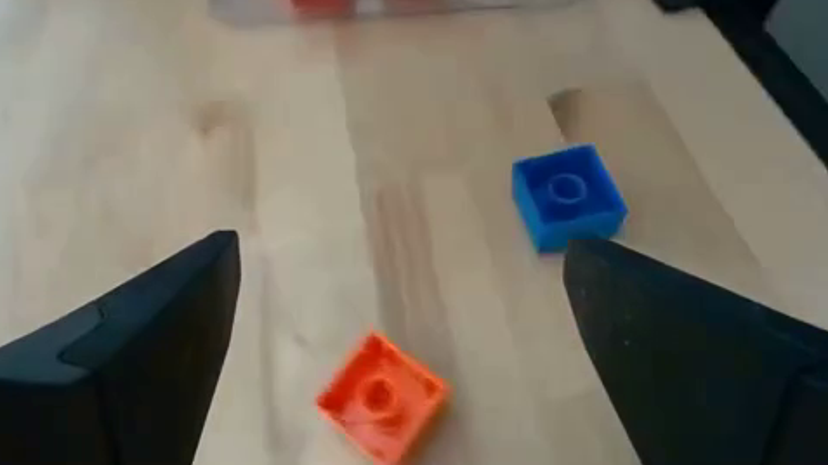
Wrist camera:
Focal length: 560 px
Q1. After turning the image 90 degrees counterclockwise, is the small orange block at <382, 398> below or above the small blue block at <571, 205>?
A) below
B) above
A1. A

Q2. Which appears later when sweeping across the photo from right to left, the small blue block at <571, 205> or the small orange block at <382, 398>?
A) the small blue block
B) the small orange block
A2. B

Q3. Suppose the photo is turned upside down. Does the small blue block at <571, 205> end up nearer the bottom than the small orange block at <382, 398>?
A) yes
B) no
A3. A

